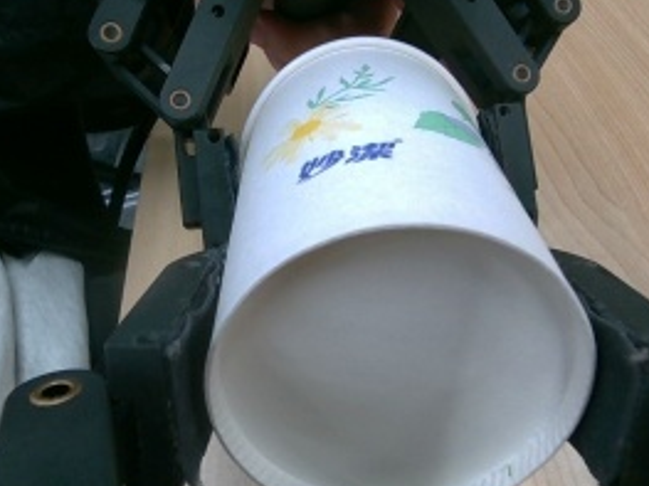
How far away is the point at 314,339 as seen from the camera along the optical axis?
0.220 ft

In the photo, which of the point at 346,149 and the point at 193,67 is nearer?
the point at 346,149

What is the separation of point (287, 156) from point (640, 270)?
20.6 centimetres

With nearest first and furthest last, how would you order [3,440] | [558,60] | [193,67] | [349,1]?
[3,440]
[193,67]
[349,1]
[558,60]

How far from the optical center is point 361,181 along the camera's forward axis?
0.221 feet

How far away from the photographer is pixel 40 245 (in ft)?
1.128

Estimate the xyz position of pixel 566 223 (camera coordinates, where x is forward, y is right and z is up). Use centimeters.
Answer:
(25.3, 11.5, 0.9)

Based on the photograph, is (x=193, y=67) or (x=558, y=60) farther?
(x=558, y=60)

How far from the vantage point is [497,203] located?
68 mm

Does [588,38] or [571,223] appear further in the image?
[588,38]

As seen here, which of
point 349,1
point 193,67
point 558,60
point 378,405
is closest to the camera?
point 378,405

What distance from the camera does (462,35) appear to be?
0.138 m

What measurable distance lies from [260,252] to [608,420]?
0.052 meters

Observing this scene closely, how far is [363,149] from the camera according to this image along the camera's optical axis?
0.074m

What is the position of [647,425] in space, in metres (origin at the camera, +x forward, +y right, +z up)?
(0.068, 0.042, -0.024)

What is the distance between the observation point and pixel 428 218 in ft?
0.198

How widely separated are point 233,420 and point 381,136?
0.044 meters

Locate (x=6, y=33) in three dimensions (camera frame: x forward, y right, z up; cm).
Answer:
(26.0, -15.1, 10.0)

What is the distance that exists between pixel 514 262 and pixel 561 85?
29.5 cm

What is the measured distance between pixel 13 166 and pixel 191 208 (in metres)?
0.295

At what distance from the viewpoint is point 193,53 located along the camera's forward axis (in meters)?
0.130

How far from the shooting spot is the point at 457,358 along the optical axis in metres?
0.068

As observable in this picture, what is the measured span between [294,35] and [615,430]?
14.9cm
